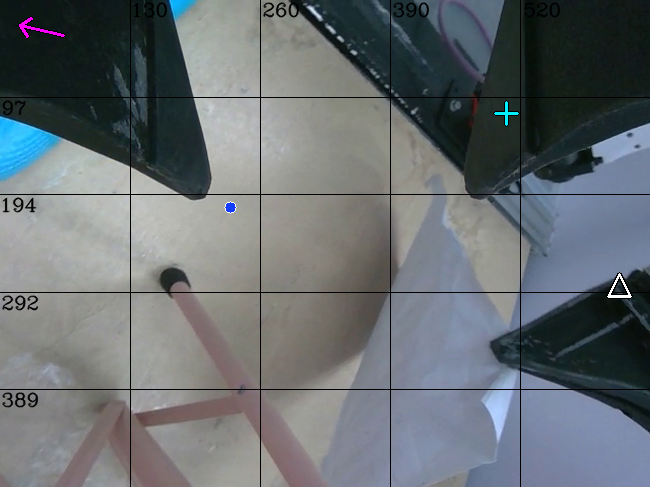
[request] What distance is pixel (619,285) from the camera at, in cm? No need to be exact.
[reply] Approx. 25 cm
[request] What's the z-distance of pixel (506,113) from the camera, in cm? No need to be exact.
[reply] Approx. 11 cm
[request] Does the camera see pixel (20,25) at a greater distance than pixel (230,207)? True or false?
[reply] False
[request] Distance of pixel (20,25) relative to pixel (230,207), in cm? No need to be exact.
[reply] Approx. 32 cm
